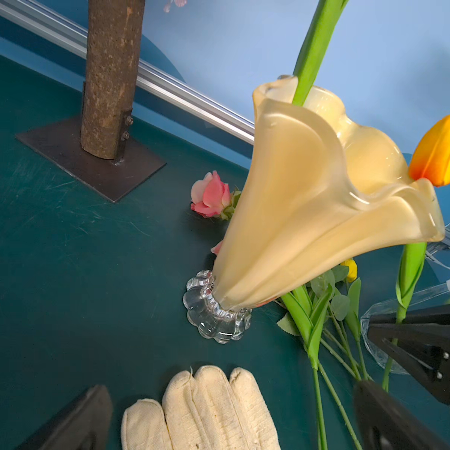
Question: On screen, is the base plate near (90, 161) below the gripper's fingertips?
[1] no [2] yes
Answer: [1]

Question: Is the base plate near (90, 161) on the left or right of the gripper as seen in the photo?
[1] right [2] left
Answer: [2]

